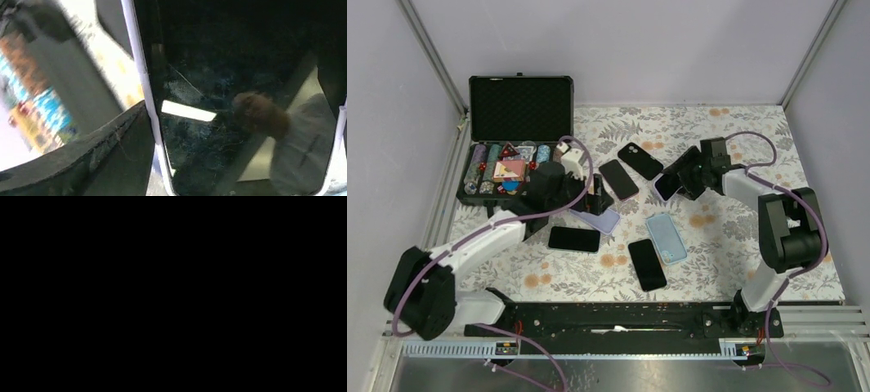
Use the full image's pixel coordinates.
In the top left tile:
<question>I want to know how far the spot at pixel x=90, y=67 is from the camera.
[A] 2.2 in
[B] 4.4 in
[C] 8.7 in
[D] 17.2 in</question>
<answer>D</answer>
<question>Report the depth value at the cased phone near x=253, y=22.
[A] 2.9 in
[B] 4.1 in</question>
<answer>B</answer>
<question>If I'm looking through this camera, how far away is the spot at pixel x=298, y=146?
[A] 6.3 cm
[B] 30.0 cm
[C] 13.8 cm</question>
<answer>C</answer>
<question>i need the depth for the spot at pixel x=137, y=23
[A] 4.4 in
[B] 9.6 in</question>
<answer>A</answer>
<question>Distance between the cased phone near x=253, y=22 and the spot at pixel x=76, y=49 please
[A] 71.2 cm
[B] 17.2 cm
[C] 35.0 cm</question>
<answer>C</answer>
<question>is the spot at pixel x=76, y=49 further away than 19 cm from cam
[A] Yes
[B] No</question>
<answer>A</answer>
